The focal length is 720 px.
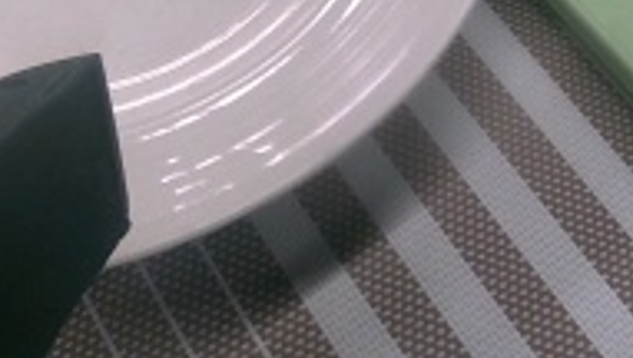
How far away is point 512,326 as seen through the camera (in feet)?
0.502

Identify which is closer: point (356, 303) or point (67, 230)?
point (67, 230)

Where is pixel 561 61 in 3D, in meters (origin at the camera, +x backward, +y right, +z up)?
(-0.173, 0.062, 0.030)

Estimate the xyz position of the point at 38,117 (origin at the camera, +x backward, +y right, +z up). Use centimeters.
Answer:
(-7.5, -2.7, 0.6)

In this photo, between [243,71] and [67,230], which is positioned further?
[243,71]

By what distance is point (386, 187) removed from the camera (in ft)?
0.548

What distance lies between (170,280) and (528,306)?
0.079 meters

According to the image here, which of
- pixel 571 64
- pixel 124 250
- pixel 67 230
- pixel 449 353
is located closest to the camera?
pixel 67 230

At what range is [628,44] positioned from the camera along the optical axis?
16.9cm

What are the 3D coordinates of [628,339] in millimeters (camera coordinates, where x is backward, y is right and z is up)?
(-149, 68, -35)

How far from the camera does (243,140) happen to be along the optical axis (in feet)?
0.459

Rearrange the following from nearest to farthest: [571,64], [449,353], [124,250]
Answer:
[124,250] < [449,353] < [571,64]

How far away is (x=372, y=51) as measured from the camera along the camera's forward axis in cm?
14.4

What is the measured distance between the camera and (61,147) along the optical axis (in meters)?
0.078

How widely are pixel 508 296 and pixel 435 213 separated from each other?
0.081 feet

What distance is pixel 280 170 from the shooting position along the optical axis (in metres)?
0.134

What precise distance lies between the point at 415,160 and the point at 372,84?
0.035 metres

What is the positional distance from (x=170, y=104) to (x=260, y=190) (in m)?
0.042

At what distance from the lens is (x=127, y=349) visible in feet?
0.528

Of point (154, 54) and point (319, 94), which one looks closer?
point (319, 94)

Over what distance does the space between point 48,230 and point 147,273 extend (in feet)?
0.297

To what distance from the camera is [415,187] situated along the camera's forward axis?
166mm

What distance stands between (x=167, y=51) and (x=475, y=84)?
75mm
